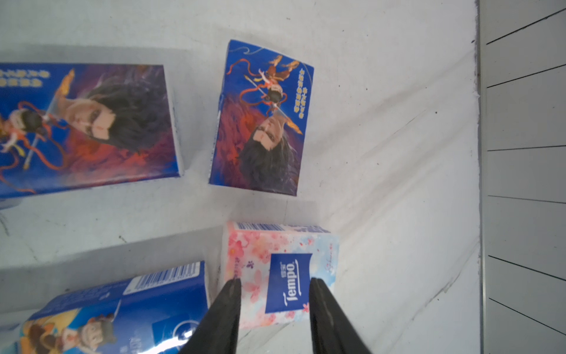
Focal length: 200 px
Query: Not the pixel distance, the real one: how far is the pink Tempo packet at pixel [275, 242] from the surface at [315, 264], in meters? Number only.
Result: 0.030
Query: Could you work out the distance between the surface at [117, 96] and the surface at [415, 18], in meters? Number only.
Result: 0.244
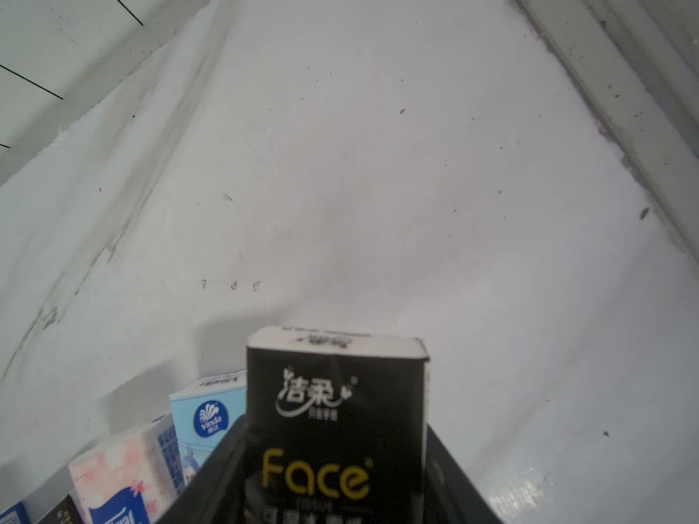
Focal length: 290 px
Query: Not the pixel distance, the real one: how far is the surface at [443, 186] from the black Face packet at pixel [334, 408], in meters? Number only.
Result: 0.113
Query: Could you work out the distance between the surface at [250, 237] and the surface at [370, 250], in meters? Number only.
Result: 0.065
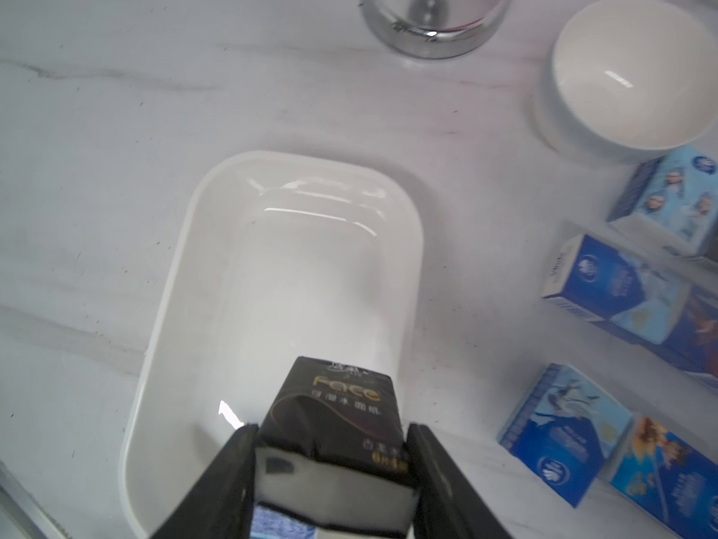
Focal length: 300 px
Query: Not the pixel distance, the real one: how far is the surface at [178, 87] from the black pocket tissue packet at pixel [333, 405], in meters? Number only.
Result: 0.337
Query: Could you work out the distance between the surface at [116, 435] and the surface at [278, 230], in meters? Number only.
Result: 0.207
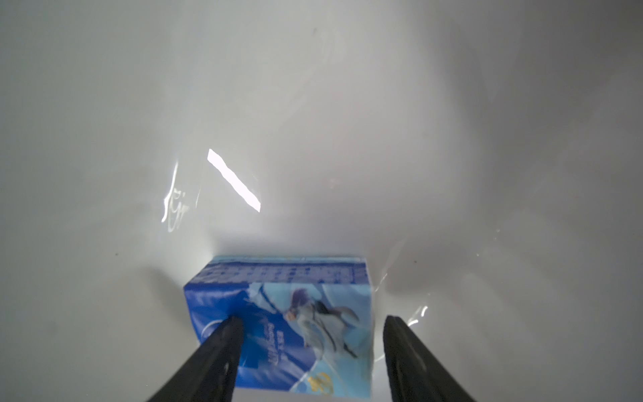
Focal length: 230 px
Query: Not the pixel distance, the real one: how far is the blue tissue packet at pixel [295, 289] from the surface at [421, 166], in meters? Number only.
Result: 0.067
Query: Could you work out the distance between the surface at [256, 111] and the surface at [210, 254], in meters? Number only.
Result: 0.069
